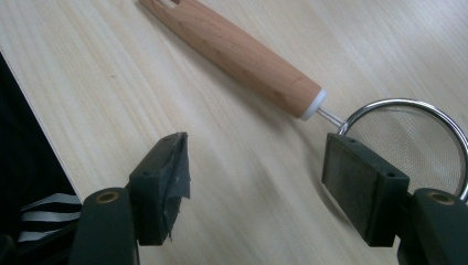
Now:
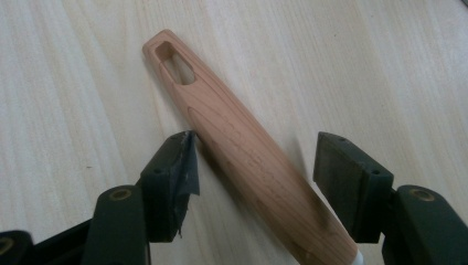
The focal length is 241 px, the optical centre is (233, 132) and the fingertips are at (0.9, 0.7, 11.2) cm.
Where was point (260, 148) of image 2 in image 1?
[237, 35]
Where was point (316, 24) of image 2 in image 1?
out of view
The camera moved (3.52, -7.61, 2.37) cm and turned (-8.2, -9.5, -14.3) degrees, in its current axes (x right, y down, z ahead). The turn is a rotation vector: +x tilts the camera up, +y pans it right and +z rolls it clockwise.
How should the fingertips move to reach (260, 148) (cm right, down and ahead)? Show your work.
Match in image 1: (237, 35)
Lens distortion: small
Without the rotation = (237, 35) rotated by (8.2, 9.5, 14.3) degrees = (310, -1)
Disparity in y = -1 − 148 = -149 px
Pixels from centre = -1 − 132 = -133 px
Depth = (focal length × move down − pixels from centre × move ahead) ÷ disparity = (241 × (-7.61) − (-133) × 2.37) ÷ (-149) = (-1834.01 − (-315.21)) ÷ (-149) = -1518.8 ÷ (-149) = 10.2 cm
Right of the camera = (x − centre x) × depth ÷ focal length = (260 − 233) × 10.2 ÷ 241 = 1.1 cm
Down from the camera = (y − centre y) × depth ÷ focal length = (148 − 132) × 10.2 ÷ 241 = 0.7 cm
From the fingertips = (right, down, depth) − fingertips = (1.1, 0.7, 10.2) − (0.9, 0.7, 11.2) = (0.2, 0.0, -1.0) cm
Between the fingers? yes
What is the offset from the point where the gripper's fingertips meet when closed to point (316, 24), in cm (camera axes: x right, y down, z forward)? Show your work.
Match in image 1: out of view, so can't triangulate
Depth by eye ≈ 12.5 cm
Right of the camera = (x − centre x) × depth ÷ focal length = (316 − 233) × 12.5 ÷ 241 = 4.3 cm
Down from the camera = (y − centre y) × depth ÷ focal length = (24 − 132) × 12.5 ÷ 241 = -5.6 cm
From the fingertips = (right, down, depth) − fingertips = (4.3, -5.6, 12.5) − (0.9, 0.7, 11.2) = (3.4, -6.3, 1.3) cm
Between the fingers? no
